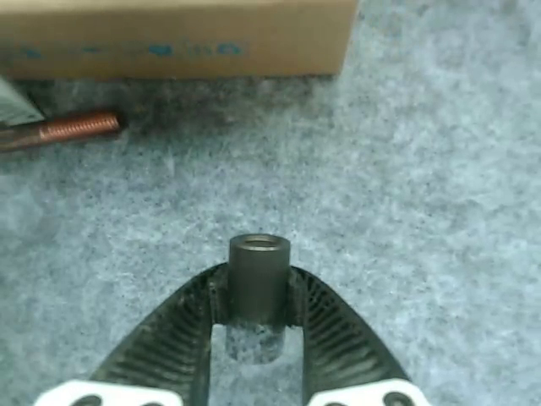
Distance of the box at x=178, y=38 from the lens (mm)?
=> 113
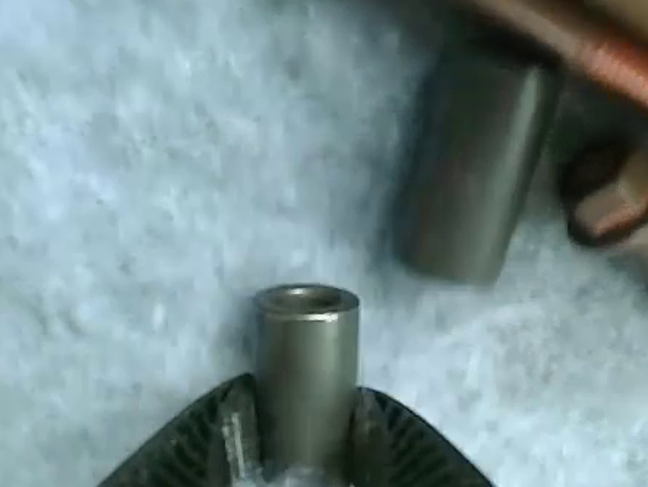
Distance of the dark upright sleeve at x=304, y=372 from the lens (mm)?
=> 102
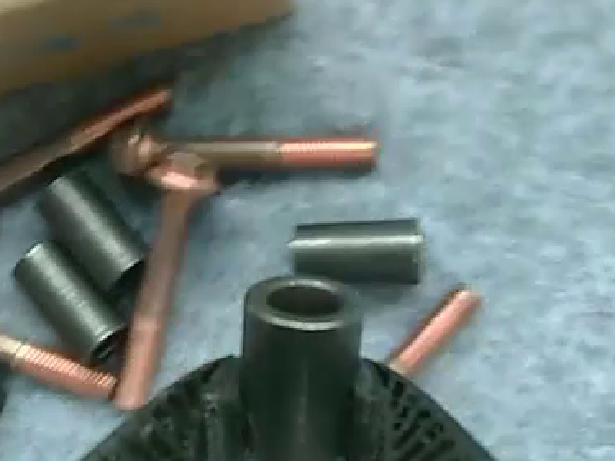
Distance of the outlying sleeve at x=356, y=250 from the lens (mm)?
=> 196
